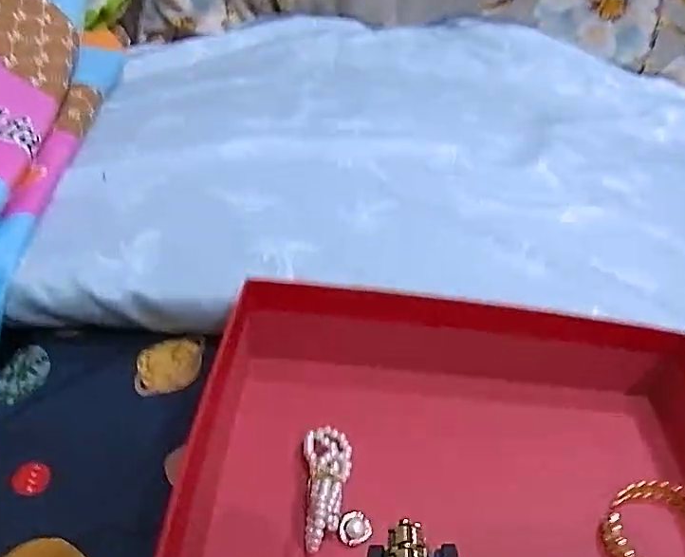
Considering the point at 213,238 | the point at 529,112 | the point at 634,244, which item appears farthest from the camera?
the point at 529,112

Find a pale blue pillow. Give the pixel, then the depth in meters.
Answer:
(431, 174), 0.461 meters

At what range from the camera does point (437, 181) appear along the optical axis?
449mm

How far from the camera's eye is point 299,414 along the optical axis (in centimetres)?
27.5

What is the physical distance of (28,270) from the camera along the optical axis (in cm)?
30.7

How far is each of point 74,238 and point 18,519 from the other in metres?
0.177

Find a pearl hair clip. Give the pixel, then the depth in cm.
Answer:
(323, 484), 22.5 cm

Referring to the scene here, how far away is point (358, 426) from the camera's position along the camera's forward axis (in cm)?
27.0

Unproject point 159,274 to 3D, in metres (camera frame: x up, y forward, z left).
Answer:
(0.005, 0.310, 0.100)

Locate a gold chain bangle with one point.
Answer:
[659, 547]

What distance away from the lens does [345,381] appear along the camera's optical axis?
29.5 cm

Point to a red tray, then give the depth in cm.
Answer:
(538, 457), 26.1 cm

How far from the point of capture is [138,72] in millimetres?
671

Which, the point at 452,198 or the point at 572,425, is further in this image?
the point at 452,198

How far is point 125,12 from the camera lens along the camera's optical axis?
815 mm

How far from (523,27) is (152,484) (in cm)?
99.0

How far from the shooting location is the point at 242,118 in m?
0.537

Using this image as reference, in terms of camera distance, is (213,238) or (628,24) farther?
(628,24)

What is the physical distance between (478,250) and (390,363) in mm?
109

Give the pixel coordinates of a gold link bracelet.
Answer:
[408,551]

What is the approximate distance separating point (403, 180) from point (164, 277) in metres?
0.209

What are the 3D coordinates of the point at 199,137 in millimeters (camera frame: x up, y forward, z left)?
(123, 477, 121)
